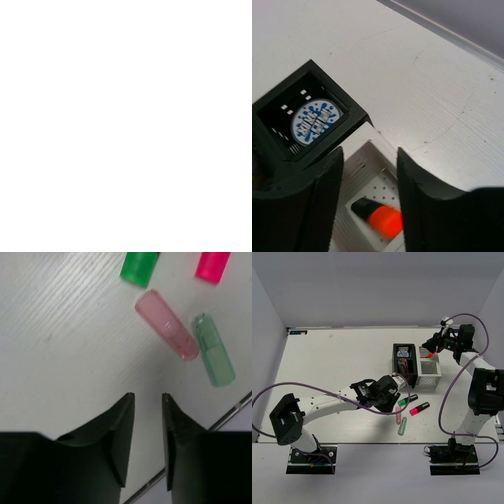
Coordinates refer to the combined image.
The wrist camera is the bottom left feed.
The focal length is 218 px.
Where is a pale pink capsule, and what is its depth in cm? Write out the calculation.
Position in the image: (167, 331)
Opposite edges: (142, 296), (194, 358)
Apparent size = √((194 - 142)² + (358 - 296)²) = 81 px
Physical size ≈ 8.5 cm
Depth = focal length × physical size / apparent size = 218 × 8.5 / 81 = 22.9 cm
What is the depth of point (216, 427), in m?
0.28
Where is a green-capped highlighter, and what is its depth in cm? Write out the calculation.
Position in the image: (140, 263)
Opposite edges: (127, 254), (154, 263)
Apparent size = √((154 - 127)² + (263 - 254)²) = 28 px
Physical size ≈ 2.6 cm
Depth = focal length × physical size / apparent size = 218 × 2.6 / 28 = 20.2 cm
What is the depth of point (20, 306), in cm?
20.5
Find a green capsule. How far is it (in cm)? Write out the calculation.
Position in the image: (213, 350)
Opposite edges: (199, 315), (225, 385)
Apparent size = √((225 - 199)² + (385 - 315)²) = 75 px
Physical size ≈ 8.5 cm
Depth = focal length × physical size / apparent size = 218 × 8.5 / 75 = 24.7 cm
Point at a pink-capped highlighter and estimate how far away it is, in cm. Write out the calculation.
Position in the image: (214, 261)
Opposite edges: (202, 253), (226, 262)
Apparent size = √((226 - 202)² + (262 - 253)²) = 26 px
Physical size ≈ 2.5 cm
Depth = focal length × physical size / apparent size = 218 × 2.5 / 26 = 21.0 cm
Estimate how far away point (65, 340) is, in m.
0.22
